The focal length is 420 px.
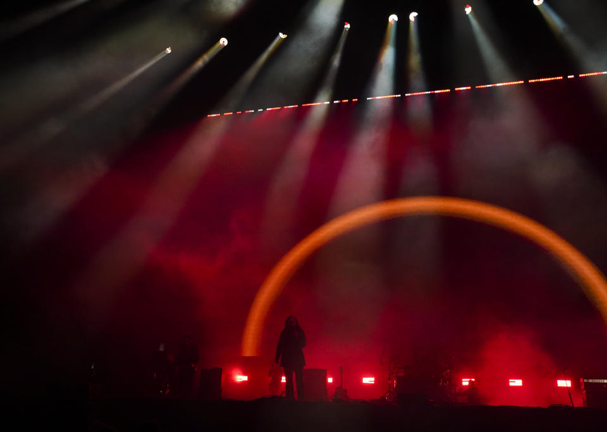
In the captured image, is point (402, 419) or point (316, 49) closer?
point (402, 419)

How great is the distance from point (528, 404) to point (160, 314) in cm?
811

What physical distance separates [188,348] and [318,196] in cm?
487

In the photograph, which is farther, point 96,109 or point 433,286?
point 433,286

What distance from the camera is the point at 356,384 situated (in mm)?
9492

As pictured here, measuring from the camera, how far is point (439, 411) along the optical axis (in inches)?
139

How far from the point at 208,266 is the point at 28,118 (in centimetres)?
509

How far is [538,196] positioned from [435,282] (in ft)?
9.86

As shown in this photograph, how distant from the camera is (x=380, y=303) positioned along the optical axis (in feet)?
33.8

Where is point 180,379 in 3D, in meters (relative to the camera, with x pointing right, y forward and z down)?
(-2.25, 7.77, 3.00)

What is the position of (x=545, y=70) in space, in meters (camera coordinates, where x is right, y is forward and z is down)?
(4.63, 8.12, -2.78)

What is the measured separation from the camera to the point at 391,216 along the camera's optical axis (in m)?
10.5

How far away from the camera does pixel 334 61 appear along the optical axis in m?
8.54

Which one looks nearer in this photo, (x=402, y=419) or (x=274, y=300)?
(x=402, y=419)

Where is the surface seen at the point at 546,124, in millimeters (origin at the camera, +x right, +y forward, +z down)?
(5326, 9297, -2008)

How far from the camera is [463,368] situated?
29.5 ft

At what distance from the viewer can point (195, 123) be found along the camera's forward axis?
1055 cm

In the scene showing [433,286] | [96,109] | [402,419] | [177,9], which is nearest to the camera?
[402,419]

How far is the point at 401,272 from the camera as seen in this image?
33.7 ft

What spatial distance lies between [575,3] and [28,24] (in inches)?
351

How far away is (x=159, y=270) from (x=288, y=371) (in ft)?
16.8

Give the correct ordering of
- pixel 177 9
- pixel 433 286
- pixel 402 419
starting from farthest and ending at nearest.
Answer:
pixel 433 286, pixel 177 9, pixel 402 419

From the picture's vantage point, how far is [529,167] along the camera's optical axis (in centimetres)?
962
